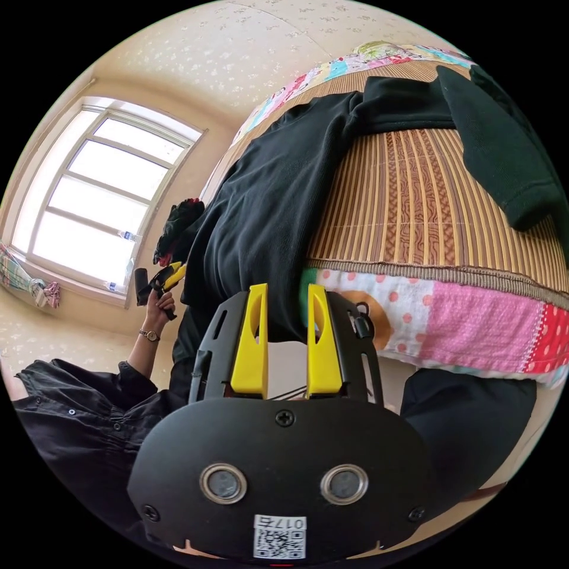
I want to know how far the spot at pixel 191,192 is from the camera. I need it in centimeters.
126.7 cm
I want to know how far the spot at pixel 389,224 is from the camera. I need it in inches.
5.0 in
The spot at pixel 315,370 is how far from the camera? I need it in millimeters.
65 mm
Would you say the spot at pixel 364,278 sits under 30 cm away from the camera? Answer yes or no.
yes
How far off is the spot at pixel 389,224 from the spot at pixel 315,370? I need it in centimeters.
13.7 cm
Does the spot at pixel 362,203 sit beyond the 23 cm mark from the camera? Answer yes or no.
no
